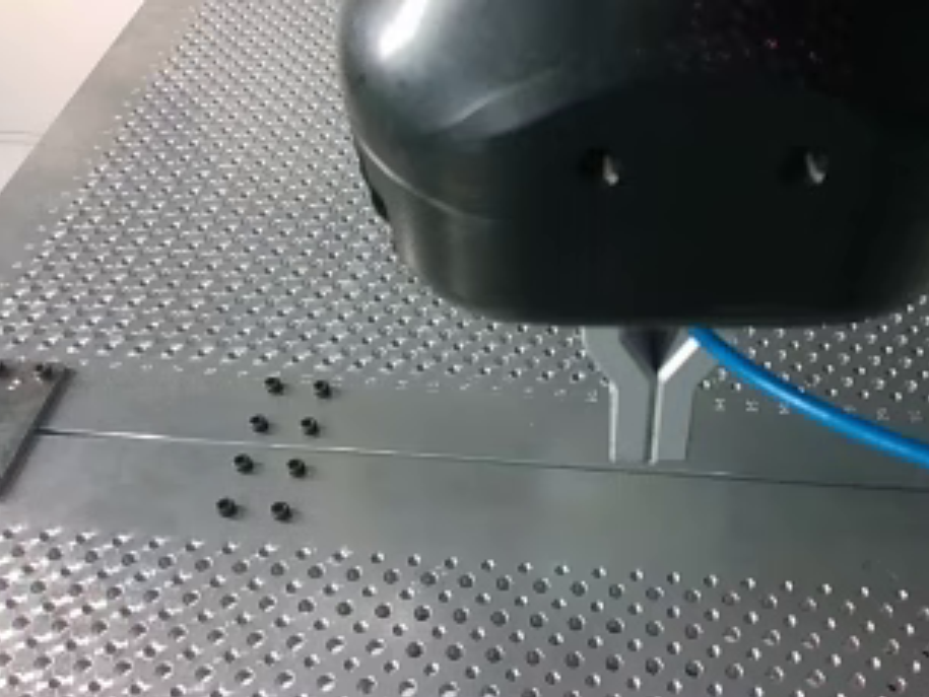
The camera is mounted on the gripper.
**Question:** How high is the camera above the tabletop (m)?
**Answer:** 0.440

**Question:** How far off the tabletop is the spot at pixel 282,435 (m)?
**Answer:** 0.000

